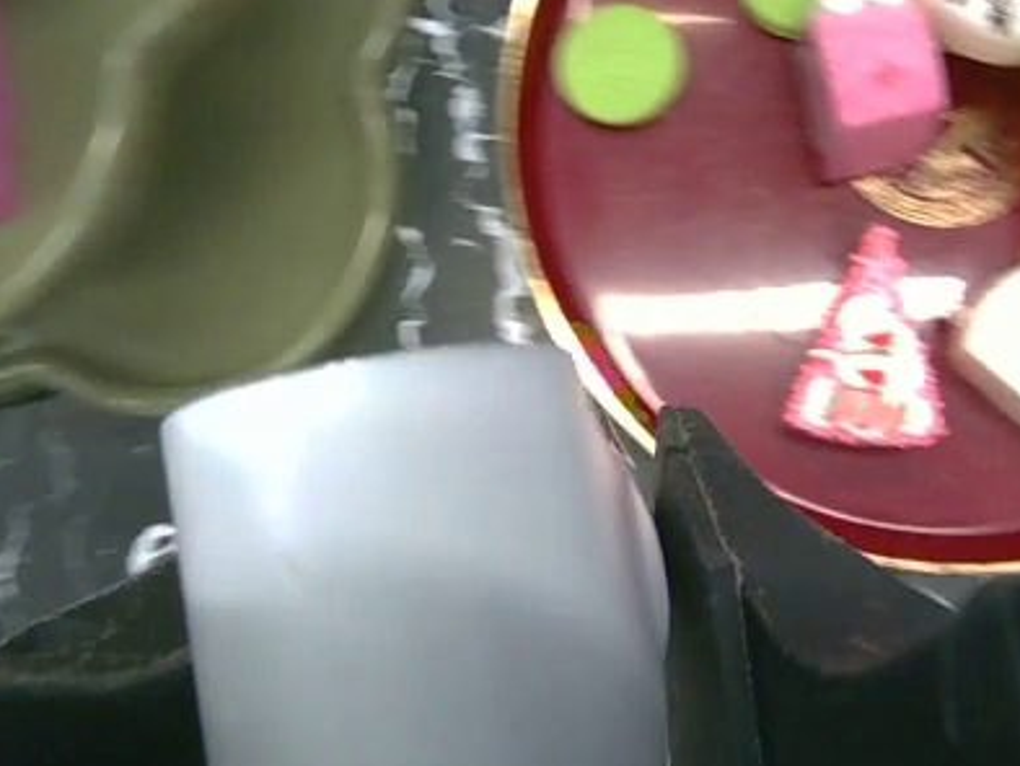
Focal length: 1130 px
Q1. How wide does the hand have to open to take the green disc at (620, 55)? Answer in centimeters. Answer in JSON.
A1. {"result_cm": 4.6}

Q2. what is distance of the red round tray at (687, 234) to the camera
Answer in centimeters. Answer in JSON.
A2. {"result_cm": 39.9}

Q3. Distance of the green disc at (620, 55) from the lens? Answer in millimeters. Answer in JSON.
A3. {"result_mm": 401}

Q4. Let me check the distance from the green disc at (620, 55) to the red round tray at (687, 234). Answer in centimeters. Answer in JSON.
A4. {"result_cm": 6.8}

